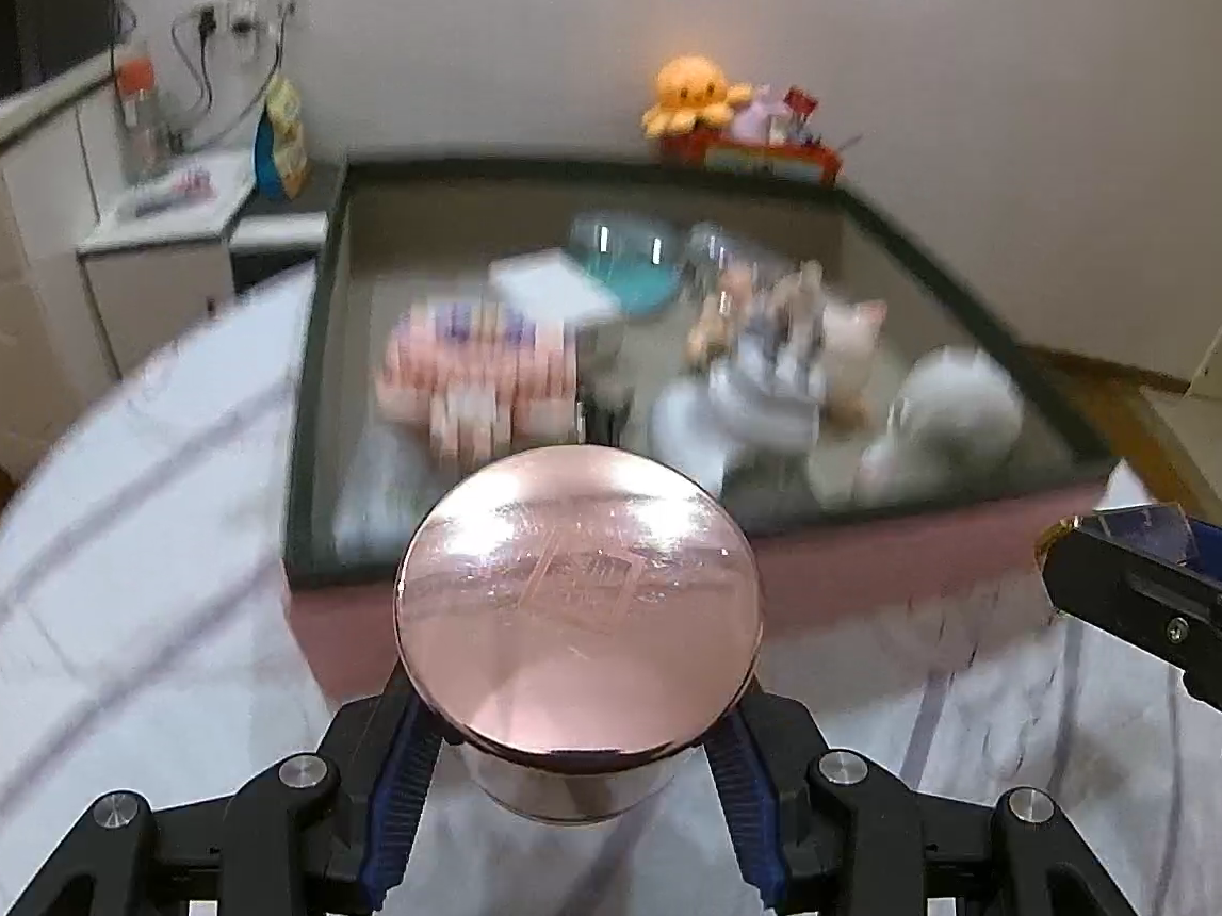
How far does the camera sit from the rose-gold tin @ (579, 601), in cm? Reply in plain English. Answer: From the lens, the rose-gold tin @ (579, 601) is about 8.7 centimeters away.
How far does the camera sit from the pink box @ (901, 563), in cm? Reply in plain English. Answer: From the lens, the pink box @ (901, 563) is about 17.4 centimeters away.
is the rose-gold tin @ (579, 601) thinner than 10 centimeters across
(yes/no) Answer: yes
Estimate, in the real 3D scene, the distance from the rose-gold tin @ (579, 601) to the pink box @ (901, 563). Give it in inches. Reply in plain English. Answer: As the crow flies, the rose-gold tin @ (579, 601) to the pink box @ (901, 563) is 5.1 inches.
